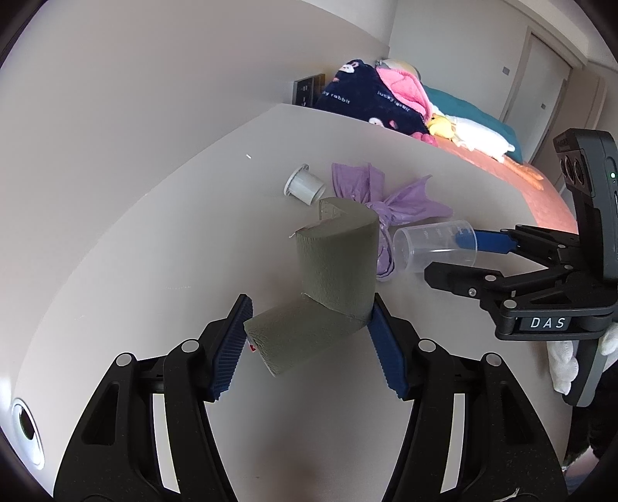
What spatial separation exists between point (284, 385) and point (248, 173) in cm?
18.9

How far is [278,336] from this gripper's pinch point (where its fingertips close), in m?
0.048

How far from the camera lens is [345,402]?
107mm

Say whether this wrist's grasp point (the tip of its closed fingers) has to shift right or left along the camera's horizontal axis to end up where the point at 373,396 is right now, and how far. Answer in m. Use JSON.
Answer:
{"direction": "right", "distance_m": 0.035}

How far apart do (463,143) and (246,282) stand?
1546mm

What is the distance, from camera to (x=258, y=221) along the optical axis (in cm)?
18.4

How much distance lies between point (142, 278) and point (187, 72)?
7.81 inches

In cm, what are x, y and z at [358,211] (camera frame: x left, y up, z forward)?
(-1.9, 1.4, 9.1)

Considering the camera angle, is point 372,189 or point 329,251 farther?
point 372,189

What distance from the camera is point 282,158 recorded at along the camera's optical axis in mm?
248

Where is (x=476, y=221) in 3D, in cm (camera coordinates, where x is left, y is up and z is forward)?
(-18.7, 2.8, 22.2)

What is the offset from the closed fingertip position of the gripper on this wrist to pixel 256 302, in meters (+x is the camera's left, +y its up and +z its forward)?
(0.032, 0.000, 0.010)

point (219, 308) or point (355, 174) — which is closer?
point (219, 308)

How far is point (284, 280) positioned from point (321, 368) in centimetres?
6.1

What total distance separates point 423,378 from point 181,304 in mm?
136

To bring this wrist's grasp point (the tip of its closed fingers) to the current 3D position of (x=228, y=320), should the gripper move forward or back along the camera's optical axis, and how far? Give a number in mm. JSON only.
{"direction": "back", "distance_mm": 41}

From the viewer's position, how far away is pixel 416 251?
0.476 feet

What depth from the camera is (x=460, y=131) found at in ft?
3.777

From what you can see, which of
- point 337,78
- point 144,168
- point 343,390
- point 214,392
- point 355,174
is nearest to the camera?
point 214,392

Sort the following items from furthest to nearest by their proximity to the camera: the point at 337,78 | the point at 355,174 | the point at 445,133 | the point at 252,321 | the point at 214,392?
the point at 445,133 > the point at 337,78 > the point at 355,174 > the point at 252,321 > the point at 214,392

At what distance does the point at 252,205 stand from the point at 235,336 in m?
0.128

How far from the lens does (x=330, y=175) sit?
0.237 metres

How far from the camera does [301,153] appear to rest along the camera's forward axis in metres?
0.258

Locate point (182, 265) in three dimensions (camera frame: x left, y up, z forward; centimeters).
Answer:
(8.9, -1.4, 14.9)

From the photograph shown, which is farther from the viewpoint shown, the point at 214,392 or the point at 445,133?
the point at 445,133

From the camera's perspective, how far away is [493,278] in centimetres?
10.2

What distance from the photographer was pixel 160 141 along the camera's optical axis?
18.3 cm
